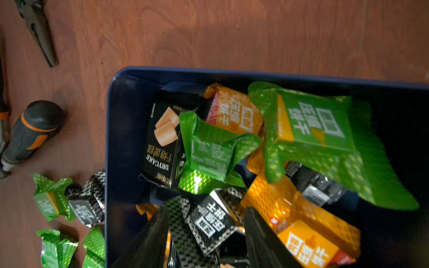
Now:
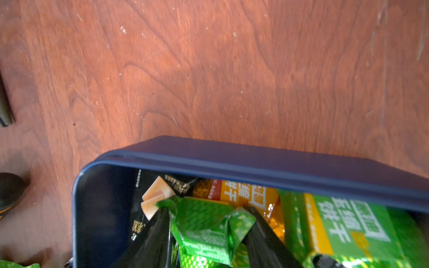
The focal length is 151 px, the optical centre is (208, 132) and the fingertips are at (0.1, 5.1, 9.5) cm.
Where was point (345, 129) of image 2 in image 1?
[326, 53]
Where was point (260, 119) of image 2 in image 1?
[252, 49]
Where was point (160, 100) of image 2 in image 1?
[169, 38]
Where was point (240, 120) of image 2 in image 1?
[235, 51]
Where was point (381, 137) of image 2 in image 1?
[360, 59]
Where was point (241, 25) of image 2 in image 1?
out of view
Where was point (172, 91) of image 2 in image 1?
[179, 30]
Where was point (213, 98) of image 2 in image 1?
[213, 33]
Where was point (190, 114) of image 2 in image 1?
[194, 48]
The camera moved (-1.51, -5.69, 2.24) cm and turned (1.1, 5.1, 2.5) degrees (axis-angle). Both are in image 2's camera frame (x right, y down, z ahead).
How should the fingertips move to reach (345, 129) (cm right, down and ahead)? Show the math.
In image 1: (326, 53)
Lens distortion: small
Corrected for the turn = (326, 53) rotated by (-1.1, -5.1, -2.5) degrees = (302, 57)
Disparity in y = 57 - 129 = -72 px
Pixels from centre = 57 - 132 = -75 px
Depth = (focal length * move down - pixels from centre * move ahead) / disparity = (151 * (-5.69) - (-75) * 2.24) / (-72) = (-859.19 - (-168)) / (-72) = -691.19 / (-72) = 9.6 cm
Right of the camera = (x - centre x) * depth / focal length = (345 - 208) * 9.6 / 151 = 8.7 cm
Down from the camera = (y - centre y) * depth / focal length = (129 - 132) * 9.6 / 151 = -0.2 cm
Offset = (right, down, depth) - fingertips = (8.7, -0.2, 9.6) - (0.1, 5.1, 9.5) = (8.6, -5.3, 0.1) cm
Between the fingers? no
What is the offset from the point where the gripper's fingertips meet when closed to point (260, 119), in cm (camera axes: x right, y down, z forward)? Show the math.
In image 1: (252, 49)
Lens distortion: small
Corrected for the turn = (252, 49) rotated by (-1.1, -5.1, -2.5) degrees = (234, 53)
Disparity in y = 53 - 119 = -66 px
Pixels from centre = 53 - 132 = -79 px
Depth = (focal length * move down - pixels from centre * move ahead) / disparity = (151 * (-5.69) - (-79) * 2.24) / (-66) = (-859.19 - (-176.96)) / (-66) = -682.23 / (-66) = 10.3 cm
Right of the camera = (x - centre x) * depth / focal length = (260 - 208) * 10.3 / 151 = 3.5 cm
Down from the camera = (y - centre y) * depth / focal length = (119 - 132) * 10.3 / 151 = -0.9 cm
Offset = (right, down, depth) - fingertips = (3.5, -0.9, 10.3) - (0.1, 5.1, 9.5) = (3.4, -6.0, 0.8) cm
Between the fingers? no
